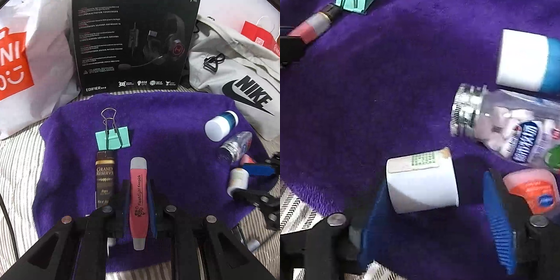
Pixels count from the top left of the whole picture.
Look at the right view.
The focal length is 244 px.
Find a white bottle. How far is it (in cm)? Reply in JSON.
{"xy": [423, 185], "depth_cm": 10.6}
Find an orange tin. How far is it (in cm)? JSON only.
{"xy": [534, 193], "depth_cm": 10.7}
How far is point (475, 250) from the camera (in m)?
0.11
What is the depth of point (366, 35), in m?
0.19
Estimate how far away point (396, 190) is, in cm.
10.7
